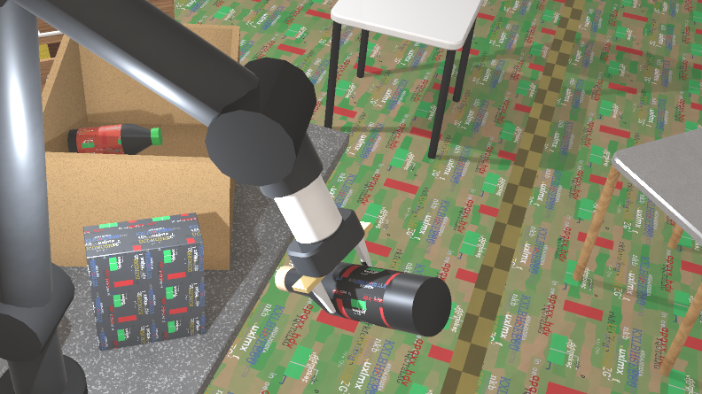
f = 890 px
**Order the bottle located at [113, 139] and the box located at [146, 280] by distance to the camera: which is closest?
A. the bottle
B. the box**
B. the box

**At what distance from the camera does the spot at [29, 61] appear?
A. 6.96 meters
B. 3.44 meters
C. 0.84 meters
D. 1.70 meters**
C. 0.84 meters

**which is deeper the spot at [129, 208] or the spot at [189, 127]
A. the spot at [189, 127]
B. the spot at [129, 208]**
A. the spot at [189, 127]

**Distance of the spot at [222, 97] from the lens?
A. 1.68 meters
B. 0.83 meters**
B. 0.83 meters

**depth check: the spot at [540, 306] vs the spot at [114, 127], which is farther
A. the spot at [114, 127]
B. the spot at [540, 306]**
B. the spot at [540, 306]

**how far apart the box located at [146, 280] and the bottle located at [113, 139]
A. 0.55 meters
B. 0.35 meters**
B. 0.35 meters

